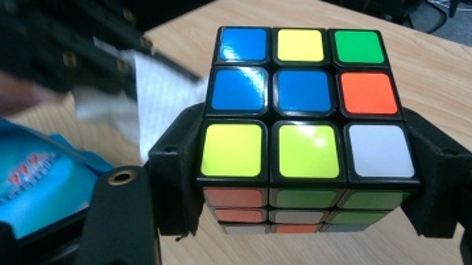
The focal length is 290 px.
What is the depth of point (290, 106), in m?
0.073
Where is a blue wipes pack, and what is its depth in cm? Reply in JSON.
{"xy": [42, 173], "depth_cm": 18.0}
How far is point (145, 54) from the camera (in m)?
0.154
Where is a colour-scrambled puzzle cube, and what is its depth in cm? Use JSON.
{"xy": [307, 172], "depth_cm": 6.3}
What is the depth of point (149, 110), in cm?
14.3
